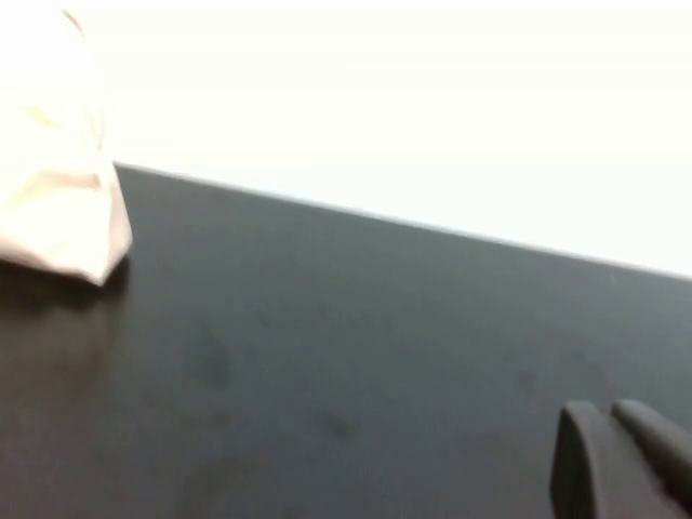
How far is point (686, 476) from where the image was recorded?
92mm

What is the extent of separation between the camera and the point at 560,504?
0.12 m

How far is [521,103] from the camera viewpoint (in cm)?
53.6

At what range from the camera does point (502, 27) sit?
509 mm

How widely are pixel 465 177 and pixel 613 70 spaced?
0.462 feet

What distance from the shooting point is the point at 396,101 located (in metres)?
0.56

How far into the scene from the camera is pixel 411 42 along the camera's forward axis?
0.53 meters

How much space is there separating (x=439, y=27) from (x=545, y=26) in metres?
0.08

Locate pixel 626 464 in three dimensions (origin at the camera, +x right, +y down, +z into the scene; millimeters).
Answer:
(40, 27, 93)

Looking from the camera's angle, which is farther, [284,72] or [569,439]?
[284,72]

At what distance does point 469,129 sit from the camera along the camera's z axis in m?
0.55

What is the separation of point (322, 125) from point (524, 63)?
0.17m

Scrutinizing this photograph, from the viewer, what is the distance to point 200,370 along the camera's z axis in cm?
37.0

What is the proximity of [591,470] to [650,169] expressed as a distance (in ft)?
1.67

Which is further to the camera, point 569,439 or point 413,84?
point 413,84

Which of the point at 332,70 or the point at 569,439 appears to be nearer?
the point at 569,439

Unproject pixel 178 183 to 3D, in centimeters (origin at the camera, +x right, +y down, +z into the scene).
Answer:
(-14.3, -7.8, 56.9)
